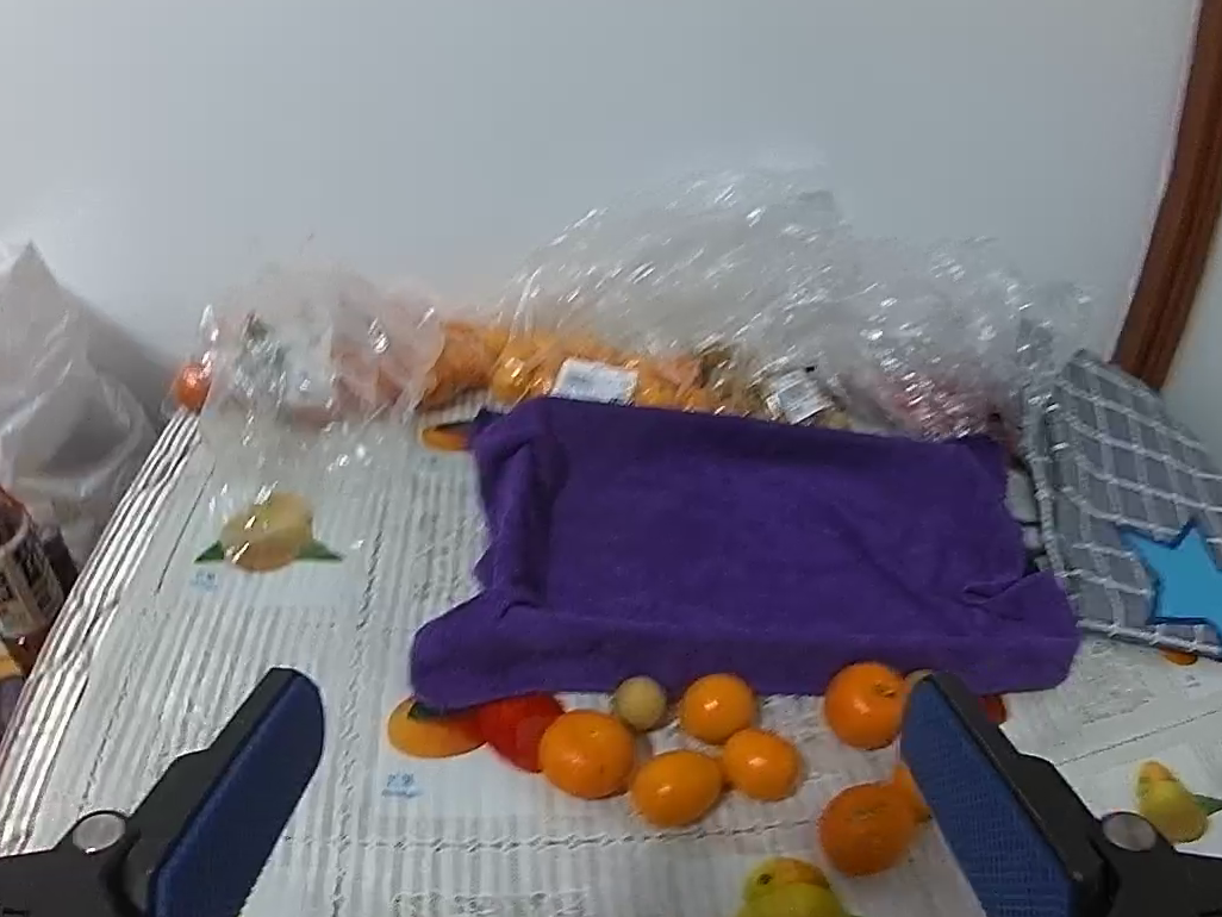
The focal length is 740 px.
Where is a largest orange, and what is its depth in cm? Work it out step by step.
Pixel: (581, 749)
Endpoints: (538, 754), (634, 754)
Apparent size = 634 - 538 = 96 px
Actual size ~ 4.0 cm
Depth = focal length * actual size / apparent size = 740 * 4.0 / 96 = 30.8 cm
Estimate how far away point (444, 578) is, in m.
0.40
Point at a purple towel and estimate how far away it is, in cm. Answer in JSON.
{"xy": [668, 546], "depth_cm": 43.4}
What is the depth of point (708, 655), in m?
0.34
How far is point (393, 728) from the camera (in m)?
0.31
